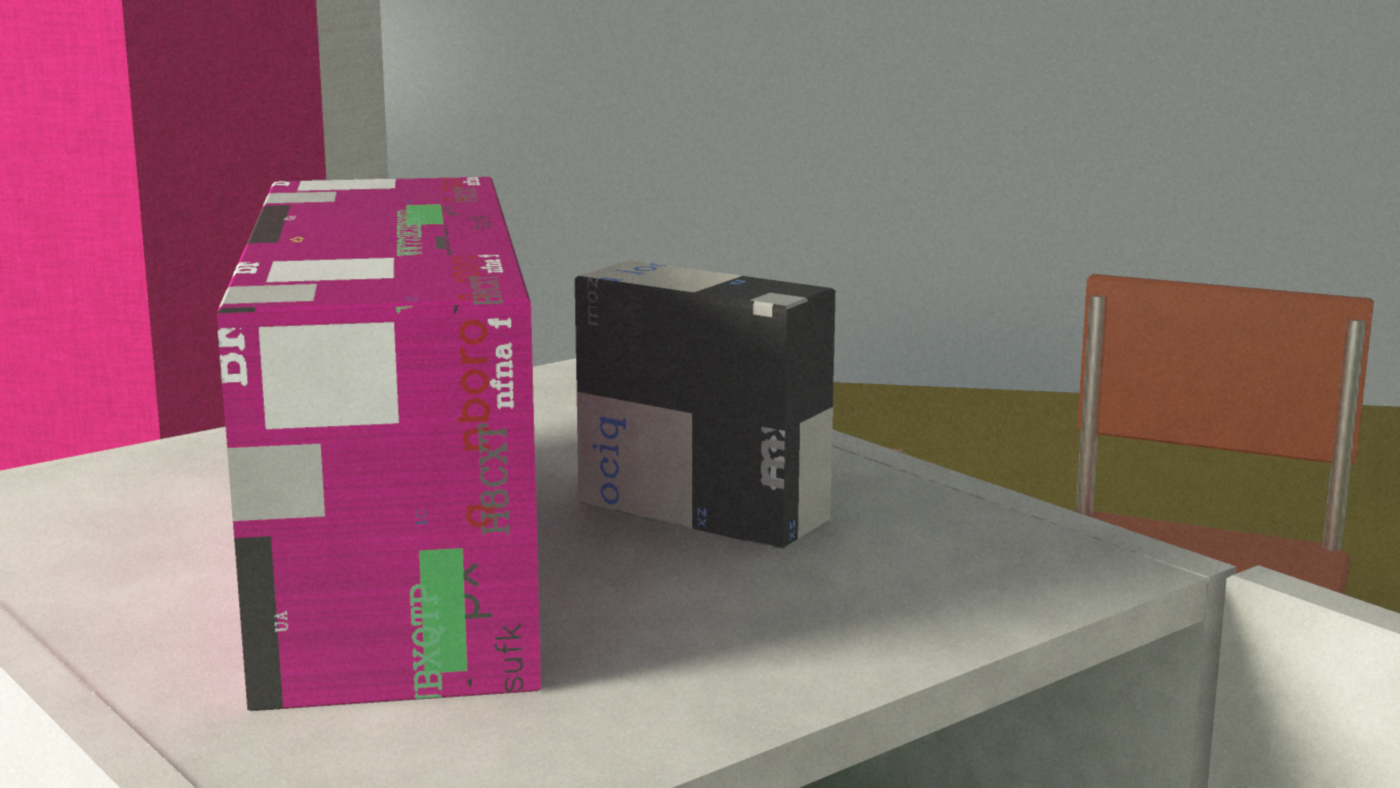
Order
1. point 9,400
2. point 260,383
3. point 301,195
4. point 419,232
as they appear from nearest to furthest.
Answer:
1. point 260,383
2. point 419,232
3. point 301,195
4. point 9,400

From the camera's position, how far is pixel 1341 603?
46.1 centimetres

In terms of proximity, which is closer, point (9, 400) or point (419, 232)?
point (419, 232)

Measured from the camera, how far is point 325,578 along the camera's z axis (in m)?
0.392

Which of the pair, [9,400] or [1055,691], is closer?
[1055,691]

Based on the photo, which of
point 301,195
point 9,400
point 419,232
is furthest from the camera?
point 9,400

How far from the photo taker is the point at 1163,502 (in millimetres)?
4245

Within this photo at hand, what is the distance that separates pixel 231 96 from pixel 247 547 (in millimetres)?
1620

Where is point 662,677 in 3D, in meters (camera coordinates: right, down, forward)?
(-0.009, 0.067, 0.417)

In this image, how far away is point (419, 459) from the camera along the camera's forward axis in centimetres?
38.8

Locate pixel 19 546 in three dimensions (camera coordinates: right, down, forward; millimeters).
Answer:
(-194, 43, 499)

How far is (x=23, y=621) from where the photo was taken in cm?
44.8

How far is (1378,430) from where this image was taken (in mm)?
4813

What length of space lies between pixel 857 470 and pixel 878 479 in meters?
0.011

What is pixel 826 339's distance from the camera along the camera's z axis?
1.638 feet

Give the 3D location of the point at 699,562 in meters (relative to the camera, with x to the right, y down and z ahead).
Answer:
(0.000, 0.047, 0.488)

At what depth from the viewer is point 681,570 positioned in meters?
0.482

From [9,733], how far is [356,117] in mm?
5535

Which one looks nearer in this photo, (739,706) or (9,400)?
(739,706)

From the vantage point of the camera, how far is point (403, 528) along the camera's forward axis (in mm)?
392

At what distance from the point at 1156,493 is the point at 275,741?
161.85 inches

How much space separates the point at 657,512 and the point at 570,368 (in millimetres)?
177
